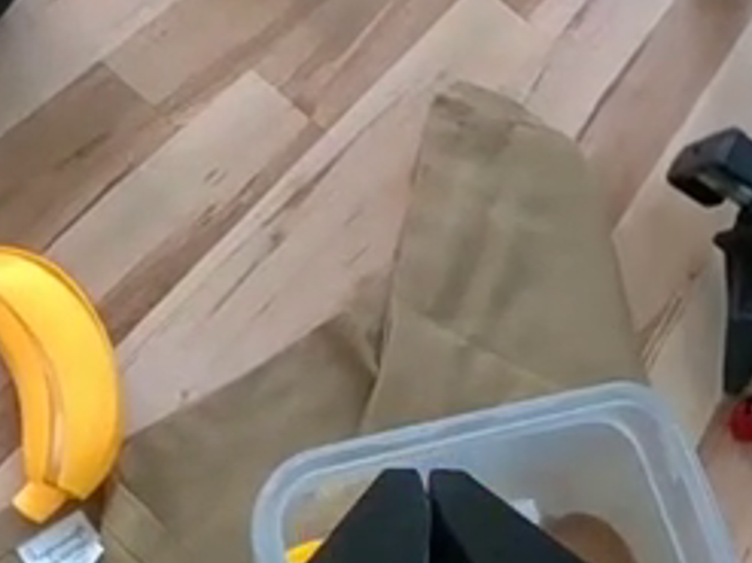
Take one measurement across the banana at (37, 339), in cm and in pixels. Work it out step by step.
Physical span ≈ 8.9 cm
Endpoints: (12, 247), (82, 496)
Span in the image = √((82 − 12)² + (496 − 247)²) = 259 px
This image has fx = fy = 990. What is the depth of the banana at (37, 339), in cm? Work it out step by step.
Distance from the camera = focal length × physical span / span in the image = 990 × 8.9 / 259 = 34.0 cm
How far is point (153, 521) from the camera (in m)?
0.326
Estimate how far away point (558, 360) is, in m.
0.438
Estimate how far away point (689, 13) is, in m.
0.580
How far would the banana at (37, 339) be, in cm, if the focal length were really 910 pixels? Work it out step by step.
Distance from the camera = focal length × physical span / span in the image = 910 × 8.9 / 259 = 31.3 cm
